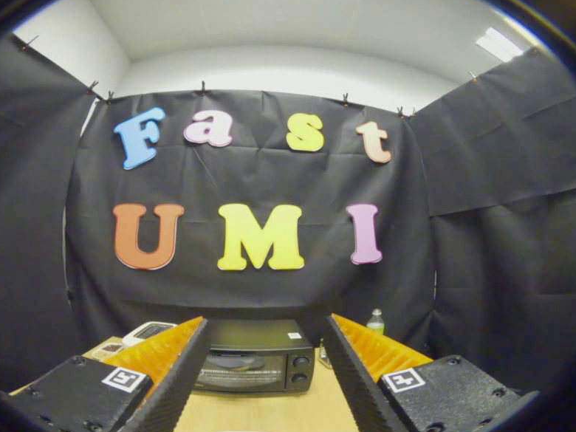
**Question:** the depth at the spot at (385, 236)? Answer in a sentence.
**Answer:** From where the picture was taken, the spot at (385, 236) is about 104.9 centimetres away.

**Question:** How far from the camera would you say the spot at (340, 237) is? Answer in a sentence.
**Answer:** Looking through the camera, the spot at (340, 237) is about 100.7 centimetres away.

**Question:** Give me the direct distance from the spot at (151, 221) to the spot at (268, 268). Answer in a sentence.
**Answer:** The spot at (151, 221) and the spot at (268, 268) sit about 53.0 centimetres from each other.

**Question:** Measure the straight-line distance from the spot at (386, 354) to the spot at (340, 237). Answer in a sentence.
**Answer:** A straight line from the spot at (386, 354) to the spot at (340, 237) would be 93.8 centimetres long.

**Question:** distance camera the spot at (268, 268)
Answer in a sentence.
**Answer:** The distance between the lens and the spot at (268, 268) is 91.7 centimetres.

